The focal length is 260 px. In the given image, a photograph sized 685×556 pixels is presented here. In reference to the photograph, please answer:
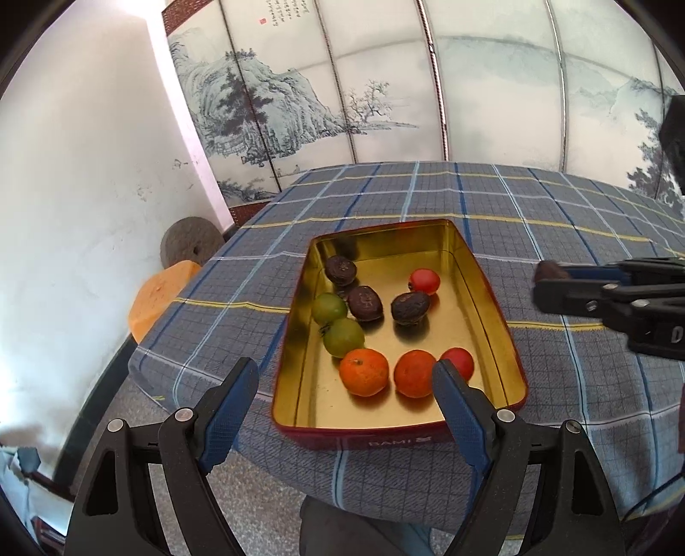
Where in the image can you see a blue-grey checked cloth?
(577,239)

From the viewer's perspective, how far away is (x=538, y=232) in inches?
12.53

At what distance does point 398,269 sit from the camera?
12.55 inches

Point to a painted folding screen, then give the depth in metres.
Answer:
(385, 86), 0.816 metres

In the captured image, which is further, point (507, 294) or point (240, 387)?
point (507, 294)

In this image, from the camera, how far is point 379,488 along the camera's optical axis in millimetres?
150

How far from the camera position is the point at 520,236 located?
31.9 centimetres

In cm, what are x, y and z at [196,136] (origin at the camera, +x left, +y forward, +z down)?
(94.9, 129.2, -99.0)

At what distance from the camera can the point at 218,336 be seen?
11.66 inches

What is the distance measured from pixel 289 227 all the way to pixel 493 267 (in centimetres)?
35.6

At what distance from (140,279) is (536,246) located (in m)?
1.730

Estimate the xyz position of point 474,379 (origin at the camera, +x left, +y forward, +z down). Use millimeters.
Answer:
(-112, 196, 77)

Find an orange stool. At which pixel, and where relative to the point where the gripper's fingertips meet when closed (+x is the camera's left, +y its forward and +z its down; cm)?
(158, 294), offset (63.4, 61.0, -1.7)

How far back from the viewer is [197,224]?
1457 millimetres

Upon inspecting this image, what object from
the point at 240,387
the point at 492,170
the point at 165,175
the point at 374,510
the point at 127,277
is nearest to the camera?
the point at 240,387

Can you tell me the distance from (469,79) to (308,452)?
1073 mm

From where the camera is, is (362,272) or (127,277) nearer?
(362,272)

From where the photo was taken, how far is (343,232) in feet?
1.044

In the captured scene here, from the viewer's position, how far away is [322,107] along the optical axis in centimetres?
104.1

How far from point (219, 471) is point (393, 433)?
92.1cm

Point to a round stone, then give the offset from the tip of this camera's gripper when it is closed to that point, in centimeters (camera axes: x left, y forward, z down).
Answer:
(188,246), offset (96.2, 128.5, -30.4)
